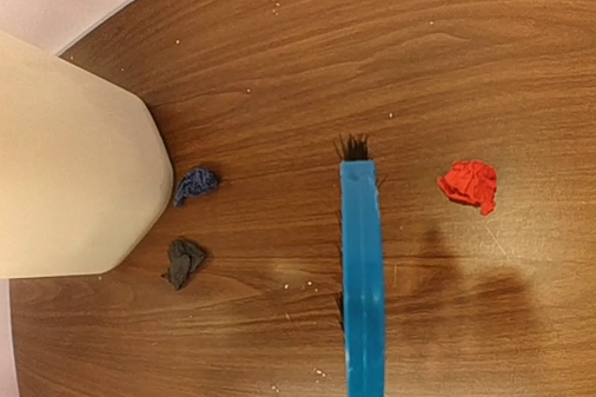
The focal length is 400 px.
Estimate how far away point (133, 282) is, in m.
0.402
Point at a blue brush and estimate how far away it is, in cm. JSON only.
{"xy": [362, 306], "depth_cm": 7.6}
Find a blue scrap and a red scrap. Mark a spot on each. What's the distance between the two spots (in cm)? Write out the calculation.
Blue scrap: at (196, 184), depth ≈ 35.1 cm
Red scrap: at (469, 184), depth ≈ 25.1 cm
Offset in the image plane ≈ 22.6 cm
Depth offset = 35.1 - 25.1 = 10.0 cm
Straight-line distance = √(offset in the image plane² + depth offset²) = √(22.6² + 10.0²) = 24.7 cm
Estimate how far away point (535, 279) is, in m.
0.260
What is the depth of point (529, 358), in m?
0.258
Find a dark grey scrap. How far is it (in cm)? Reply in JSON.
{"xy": [185, 260], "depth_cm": 35.9}
